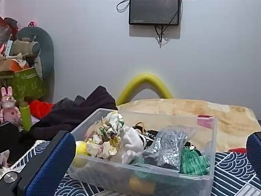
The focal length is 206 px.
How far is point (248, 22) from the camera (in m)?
1.51
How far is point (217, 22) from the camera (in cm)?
154.5
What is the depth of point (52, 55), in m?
1.67
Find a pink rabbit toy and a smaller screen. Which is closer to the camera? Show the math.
Pink rabbit toy: pixel (10, 106), depth ~ 93.1 cm
Smaller screen: pixel (154, 6), depth ~ 150.5 cm
Comparison: 93.1 < 150.5
Closer to the camera: pink rabbit toy
